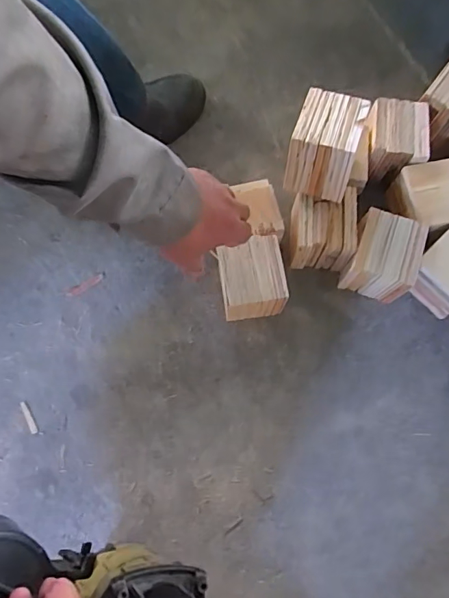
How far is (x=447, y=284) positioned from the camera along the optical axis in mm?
617

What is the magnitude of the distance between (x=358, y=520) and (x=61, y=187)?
1.772ft

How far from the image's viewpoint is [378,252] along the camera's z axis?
1.998 ft

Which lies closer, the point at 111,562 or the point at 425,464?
the point at 111,562

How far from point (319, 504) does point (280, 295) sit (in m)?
0.282

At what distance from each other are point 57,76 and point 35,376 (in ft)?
1.497

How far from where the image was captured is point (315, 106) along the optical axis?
574 mm

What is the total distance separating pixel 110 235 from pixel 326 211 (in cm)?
33.0

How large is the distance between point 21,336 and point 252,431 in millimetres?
353

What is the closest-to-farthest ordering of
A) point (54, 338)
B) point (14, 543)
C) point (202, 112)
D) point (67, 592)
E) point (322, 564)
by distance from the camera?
point (67, 592), point (14, 543), point (322, 564), point (54, 338), point (202, 112)

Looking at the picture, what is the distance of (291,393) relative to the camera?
2.109ft

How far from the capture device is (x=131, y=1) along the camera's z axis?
33.62 inches

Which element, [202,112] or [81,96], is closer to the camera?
[81,96]

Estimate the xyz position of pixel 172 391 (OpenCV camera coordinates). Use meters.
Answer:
(-0.072, 0.128, 0.635)

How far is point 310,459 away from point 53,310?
16.50 inches

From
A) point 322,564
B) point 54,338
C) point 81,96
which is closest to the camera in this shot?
point 81,96

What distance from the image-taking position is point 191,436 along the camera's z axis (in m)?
0.621

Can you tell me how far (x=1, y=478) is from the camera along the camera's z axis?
602 millimetres

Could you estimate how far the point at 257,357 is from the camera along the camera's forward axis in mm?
651

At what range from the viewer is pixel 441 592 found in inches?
22.68

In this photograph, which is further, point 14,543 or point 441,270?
point 441,270

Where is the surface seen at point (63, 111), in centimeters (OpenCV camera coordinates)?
(-10.8, -12.5, 30.4)

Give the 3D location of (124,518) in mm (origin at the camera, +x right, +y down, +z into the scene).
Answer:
(-132, 289, 597)
